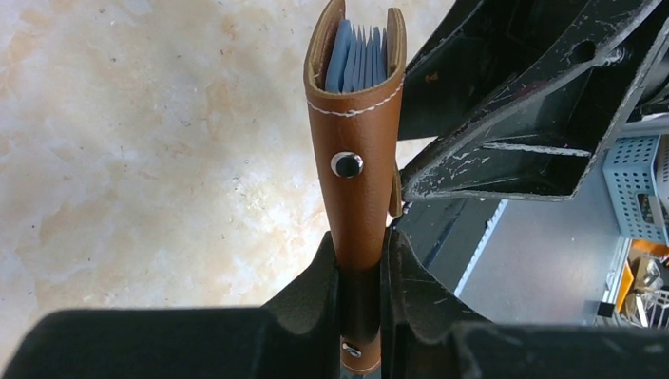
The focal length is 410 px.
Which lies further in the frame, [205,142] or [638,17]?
[205,142]

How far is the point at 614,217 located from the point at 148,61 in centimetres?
88.3

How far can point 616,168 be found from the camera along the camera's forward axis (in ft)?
2.351

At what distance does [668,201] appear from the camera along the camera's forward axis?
684mm

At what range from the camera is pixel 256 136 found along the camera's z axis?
11.41 inches

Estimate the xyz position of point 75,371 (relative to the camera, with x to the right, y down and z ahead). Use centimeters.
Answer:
(-2.0, 1.4, 3.3)

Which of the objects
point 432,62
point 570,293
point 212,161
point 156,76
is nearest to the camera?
point 432,62

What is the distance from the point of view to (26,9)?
0.693 ft

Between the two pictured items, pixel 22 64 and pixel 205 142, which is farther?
pixel 205 142

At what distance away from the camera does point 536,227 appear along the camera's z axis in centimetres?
55.9

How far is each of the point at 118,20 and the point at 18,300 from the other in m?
0.153

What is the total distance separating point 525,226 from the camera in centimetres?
53.6

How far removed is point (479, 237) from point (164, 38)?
0.371 metres

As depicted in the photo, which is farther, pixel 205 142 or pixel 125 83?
pixel 205 142

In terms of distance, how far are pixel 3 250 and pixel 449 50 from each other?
8.99 inches

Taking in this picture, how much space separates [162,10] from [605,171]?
78.8cm

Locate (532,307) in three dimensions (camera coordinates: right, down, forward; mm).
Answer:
(278, 165, 553)

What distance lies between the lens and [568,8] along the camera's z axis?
157mm

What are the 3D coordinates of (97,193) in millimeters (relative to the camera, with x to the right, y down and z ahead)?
(-127, 2, 230)

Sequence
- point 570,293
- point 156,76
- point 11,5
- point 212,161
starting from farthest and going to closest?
point 570,293, point 212,161, point 156,76, point 11,5

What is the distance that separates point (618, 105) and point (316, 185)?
0.217 m

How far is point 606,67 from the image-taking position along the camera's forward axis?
0.475 ft

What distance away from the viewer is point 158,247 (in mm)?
250
